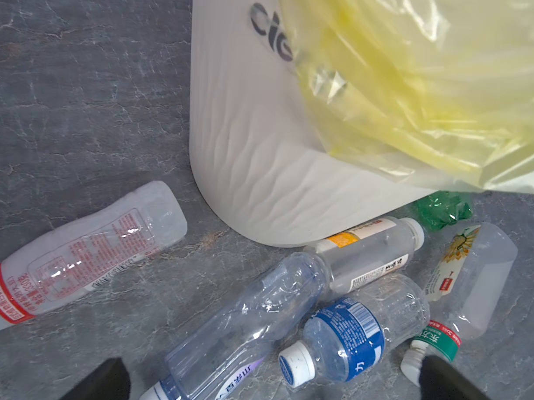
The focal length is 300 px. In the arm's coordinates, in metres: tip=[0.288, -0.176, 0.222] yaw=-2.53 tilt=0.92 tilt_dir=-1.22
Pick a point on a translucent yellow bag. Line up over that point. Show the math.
Translucent yellow bag: at (497, 65)
Where the gripper would land: (198, 360)
Error right in the picture ≈ 0.044 m
Error up in the picture ≈ 0.075 m
Picture right, in the arm's axes = (cos(yaw), sin(yaw)) = (cos(-2.53), sin(-2.53)) = (-0.819, -0.574)
Picture up, in the arm's axes = (-sin(yaw), cos(yaw)) = (0.574, -0.819)
Move = error right × picture right + error up × picture up = 0.044 × (-0.819, -0.574) + 0.075 × (0.574, -0.819) = (0.007, -0.087) m
Target = tip + move = (0.288, -0.176) + (0.007, -0.087) = (0.295, -0.263) m
Length of the move = √(0.007² + (-0.087)²) = 0.087 m
Lined up before the move (within 0.02 m)? 0.087 ≥ 0.02, so no
